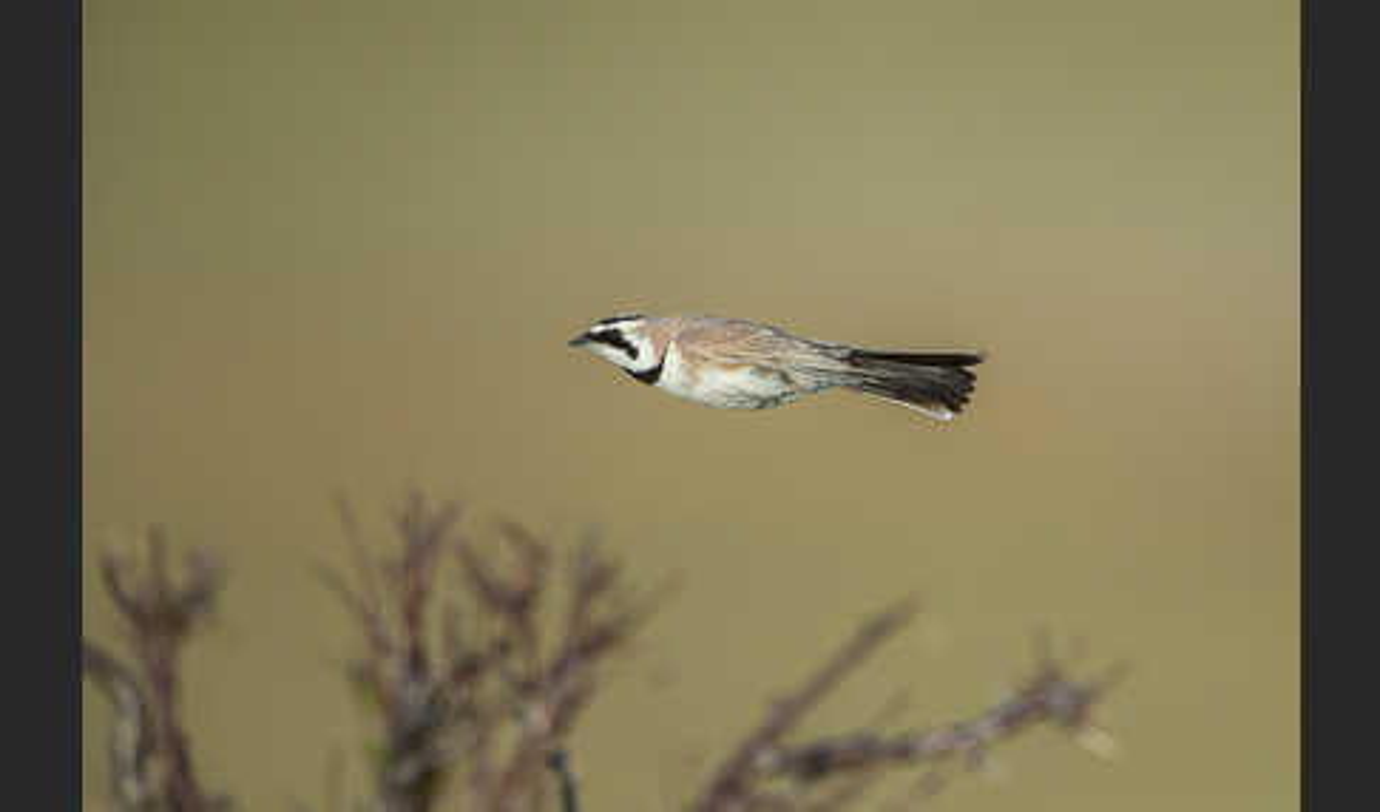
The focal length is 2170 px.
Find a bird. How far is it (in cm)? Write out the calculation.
Location: (773, 364)
Endpoints: (569, 342), (972, 387)
Size in pixels = √((972 − 569)² + (387 − 342)²) = 406 px
True size ≈ 16.5 cm
Depth = focal length × true size / size in pixels = 2170 × 16.5 / 406 = 88.2 cm
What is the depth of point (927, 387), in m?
0.862
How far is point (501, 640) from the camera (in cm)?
69.4
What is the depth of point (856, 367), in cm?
88.5
